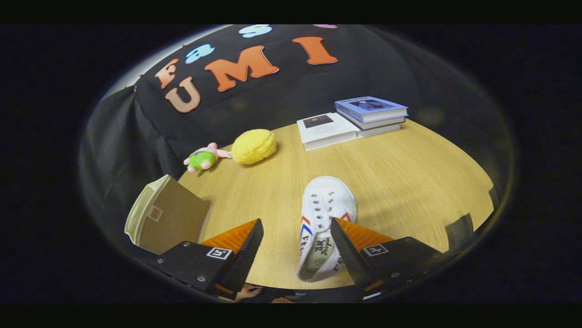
### How far does the camera sit from the white shoe at [323, 223] in cm? Roughly is fine. Return JSON.
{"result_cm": 17}

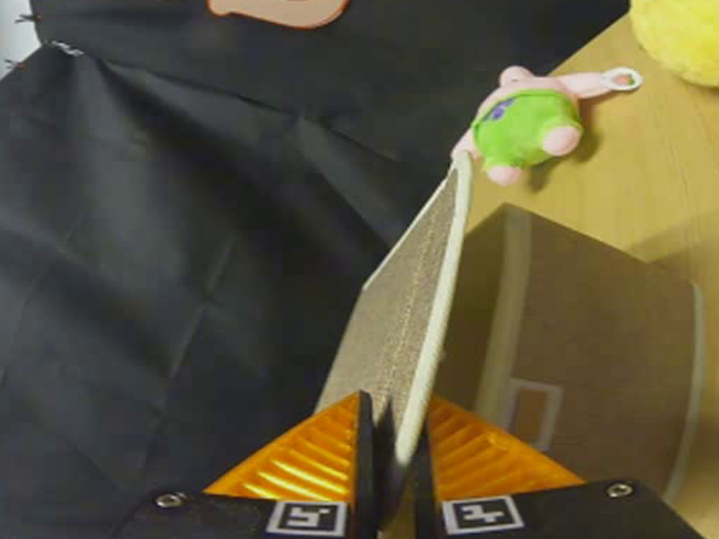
### How far does the camera sit from the storage box at [586, 346] in cm? Roughly is fine. Return JSON.
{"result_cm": 19}

